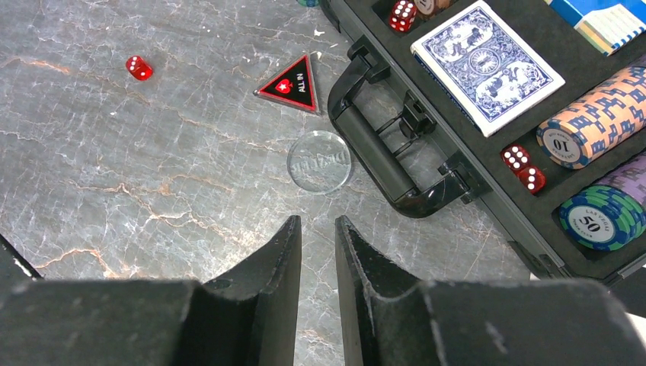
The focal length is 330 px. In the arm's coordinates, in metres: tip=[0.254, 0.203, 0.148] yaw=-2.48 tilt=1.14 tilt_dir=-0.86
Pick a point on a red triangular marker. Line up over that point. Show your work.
Red triangular marker: at (288, 89)
Where the gripper would land: (338, 243)
Gap right in the picture ≈ -0.045 m
Gap up in the picture ≈ 0.144 m
Picture right, in the arm's axes = (cos(yaw), sin(yaw)) = (cos(-2.48), sin(-2.48)) = (-0.789, -0.614)
Picture up, in the arm's axes = (-sin(yaw), cos(yaw)) = (0.614, -0.789)
Move = gap right * picture right + gap up * picture up = -0.045 * (-0.789, -0.614) + 0.144 * (0.614, -0.789) = (0.124, -0.086) m
Target = tip + move = (0.254, 0.203) + (0.124, -0.086) = (0.378, 0.117) m
Length of the move = sqrt(0.124^2 + (-0.086)^2) = 0.151 m
Lined up to begin with (within 0.02 m)? 0.151 >= 0.02, so no
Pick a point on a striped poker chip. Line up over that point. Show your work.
Striped poker chip: at (597, 221)
Where the gripper would land: (338, 243)
Gap right in the picture ≈ 0.171 m
Gap up in the picture ≈ 0.009 m
Picture right, in the arm's axes = (cos(yaw), sin(yaw)) = (cos(-2.48), sin(-2.48)) = (-0.789, -0.614)
Picture up, in the arm's axes = (-sin(yaw), cos(yaw)) = (0.614, -0.789)
Move = gap right * picture right + gap up * picture up = 0.171 * (-0.789, -0.614) + 0.009 * (0.614, -0.789) = (-0.129, -0.112) m
Target = tip + move = (0.254, 0.203) + (-0.129, -0.112) = (0.125, 0.091) m
Length of the move = sqrt((-0.129)^2 + (-0.112)^2) = 0.171 m
Lined up to begin with (within 0.02 m)? 0.171 >= 0.02, so no
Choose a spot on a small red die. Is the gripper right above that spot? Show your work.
Small red die: at (140, 69)
Where the gripper would land: (338, 243)
Gap right in the picture ≈ -0.197 m
Gap up in the picture ≈ 0.175 m
Picture right, in the arm's axes = (cos(yaw), sin(yaw)) = (cos(-2.48), sin(-2.48)) = (-0.789, -0.614)
Picture up, in the arm's axes = (-sin(yaw), cos(yaw)) = (0.614, -0.789)
Move = gap right * picture right + gap up * picture up = -0.197 * (-0.789, -0.614) + 0.175 * (0.614, -0.789) = (0.263, -0.017) m
Target = tip + move = (0.254, 0.203) + (0.263, -0.017) = (0.517, 0.186) m
Length of the move = sqrt(0.263^2 + (-0.017)^2) = 0.264 m
Lined up (within 0.02 m)? 0.264 >= 0.02, so no
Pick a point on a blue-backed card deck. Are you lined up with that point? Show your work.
Blue-backed card deck: at (497, 78)
Where the gripper would land: (338, 243)
Gap right in the picture ≈ 0.119 m
Gap up in the picture ≈ 0.111 m
Picture right, in the arm's axes = (cos(yaw), sin(yaw)) = (cos(-2.48), sin(-2.48)) = (-0.789, -0.614)
Picture up, in the arm's axes = (-sin(yaw), cos(yaw)) = (0.614, -0.789)
Move = gap right * picture right + gap up * picture up = 0.119 * (-0.789, -0.614) + 0.111 * (0.614, -0.789) = (-0.026, -0.161) m
Target = tip + move = (0.254, 0.203) + (-0.026, -0.161) = (0.228, 0.042) m
Length of the move = sqrt((-0.026)^2 + (-0.161)^2) = 0.163 m
Lined up (within 0.02 m)? 0.163 >= 0.02, so no
